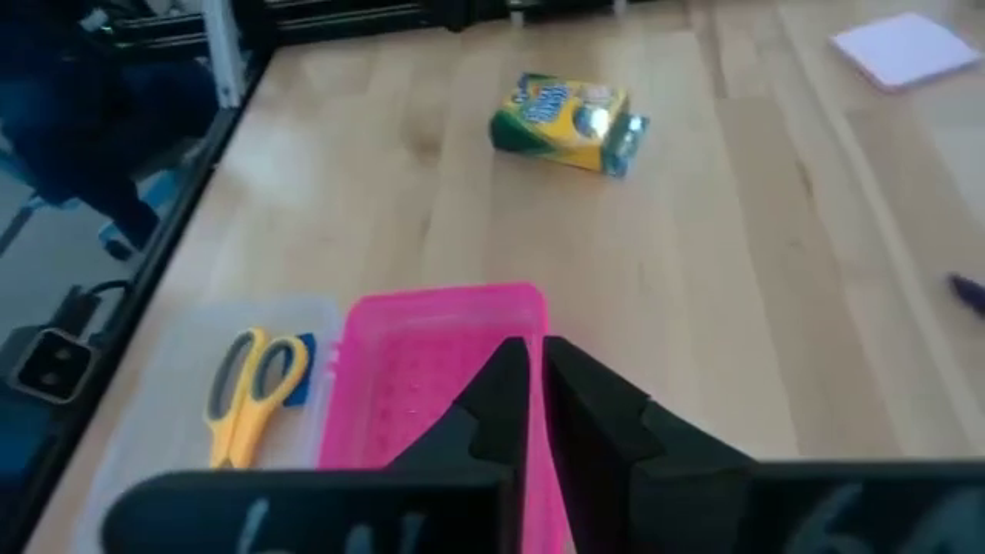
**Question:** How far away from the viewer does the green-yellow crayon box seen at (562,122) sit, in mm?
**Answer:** The depth is 399 mm.

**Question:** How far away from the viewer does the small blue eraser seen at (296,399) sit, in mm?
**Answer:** The depth is 336 mm.

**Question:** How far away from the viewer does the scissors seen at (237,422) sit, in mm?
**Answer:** The depth is 323 mm.

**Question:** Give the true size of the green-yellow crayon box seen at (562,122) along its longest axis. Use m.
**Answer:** Roughly 0.122 m at its longest.

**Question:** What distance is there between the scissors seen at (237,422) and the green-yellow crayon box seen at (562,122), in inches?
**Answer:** They're about 12.7 in apart.

